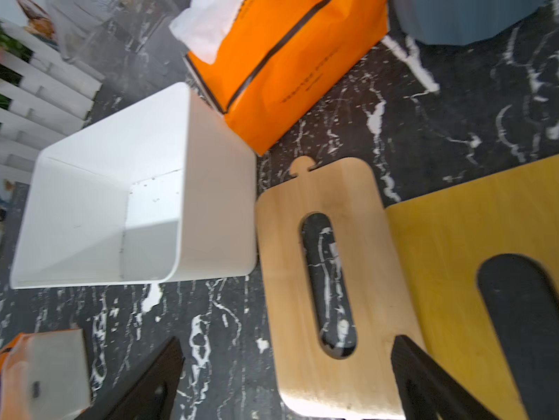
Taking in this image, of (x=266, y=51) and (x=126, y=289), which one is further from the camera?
(x=126, y=289)

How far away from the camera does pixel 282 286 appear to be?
0.664ft

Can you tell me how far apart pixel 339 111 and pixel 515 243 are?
16.1cm

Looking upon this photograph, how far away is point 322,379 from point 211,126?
7.78 inches

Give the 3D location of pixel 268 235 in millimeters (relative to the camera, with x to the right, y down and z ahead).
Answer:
(-10, 22, 221)

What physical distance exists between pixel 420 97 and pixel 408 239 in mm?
110

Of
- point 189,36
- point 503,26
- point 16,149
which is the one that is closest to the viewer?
point 503,26

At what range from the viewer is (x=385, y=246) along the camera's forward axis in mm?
172

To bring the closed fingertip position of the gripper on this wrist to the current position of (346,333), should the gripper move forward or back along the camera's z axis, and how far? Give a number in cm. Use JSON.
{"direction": "forward", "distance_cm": 8.3}

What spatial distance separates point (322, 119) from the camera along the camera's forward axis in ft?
0.741

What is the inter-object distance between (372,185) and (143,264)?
0.275m

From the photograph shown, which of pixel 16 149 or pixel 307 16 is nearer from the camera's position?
pixel 307 16

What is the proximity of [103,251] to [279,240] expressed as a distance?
0.762 ft

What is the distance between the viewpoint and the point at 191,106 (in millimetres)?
166

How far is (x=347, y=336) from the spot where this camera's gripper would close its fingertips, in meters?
0.103

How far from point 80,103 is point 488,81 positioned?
579 mm

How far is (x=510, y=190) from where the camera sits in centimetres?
14.9

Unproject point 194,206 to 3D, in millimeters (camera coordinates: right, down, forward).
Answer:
(-56, -2, 156)

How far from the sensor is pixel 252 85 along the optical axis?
17.9cm

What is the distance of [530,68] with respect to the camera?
0.160m

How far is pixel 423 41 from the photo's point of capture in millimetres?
189

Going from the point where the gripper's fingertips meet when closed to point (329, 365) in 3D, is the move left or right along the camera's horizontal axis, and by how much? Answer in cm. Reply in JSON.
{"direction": "right", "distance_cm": 3.4}

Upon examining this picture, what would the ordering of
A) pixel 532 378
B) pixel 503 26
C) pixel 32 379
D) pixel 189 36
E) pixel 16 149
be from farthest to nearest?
pixel 16 149 → pixel 32 379 → pixel 189 36 → pixel 503 26 → pixel 532 378

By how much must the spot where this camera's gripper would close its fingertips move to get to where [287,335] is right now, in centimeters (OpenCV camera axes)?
(0.2, 4.4, 9.6)

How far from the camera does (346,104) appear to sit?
0.715 ft

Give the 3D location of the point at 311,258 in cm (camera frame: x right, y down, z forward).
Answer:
(2.8, 3.9, 20.1)

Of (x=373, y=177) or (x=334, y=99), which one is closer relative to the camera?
(x=373, y=177)
